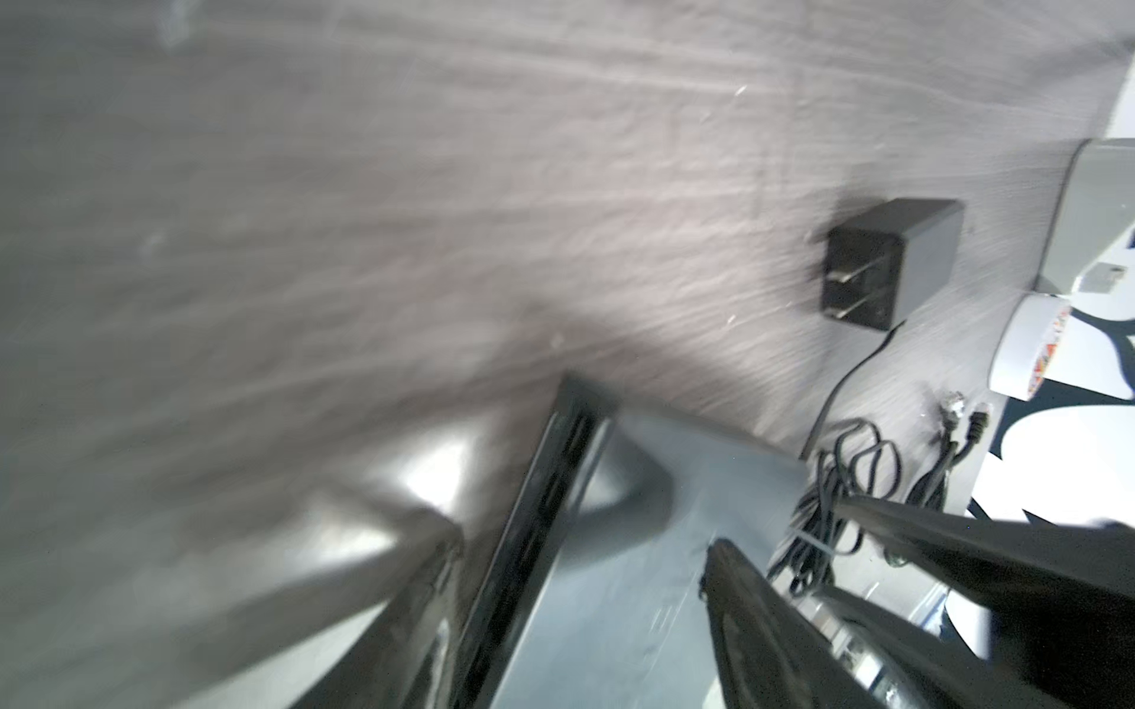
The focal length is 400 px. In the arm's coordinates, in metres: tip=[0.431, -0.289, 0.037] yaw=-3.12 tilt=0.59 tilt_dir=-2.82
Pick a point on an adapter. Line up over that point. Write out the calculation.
Adapter: pixel (888, 264)
Where the gripper would land: (577, 569)
Error right in the image ≈ 0.125 m
Error up in the image ≈ 0.059 m
Image right, in the arm's axes = (cos(yaw), sin(yaw)) = (cos(-3.12), sin(-3.12)) = (-1.000, -0.022)
Image up, in the arm's axes = (-sin(yaw), cos(yaw)) = (0.022, -1.000)
Move = error right × image right + error up × image up = 0.125 × (-1.000, -0.022) + 0.059 × (0.022, -1.000) = (-0.124, -0.062) m
New position = tip + move = (0.431, -0.289) + (-0.124, -0.062) = (0.307, -0.351) m
Length of the move = √((-0.124)² + (-0.062)²) = 0.139 m
Lined up before the move (within 0.02 m)? 0.139 ≥ 0.02, so no
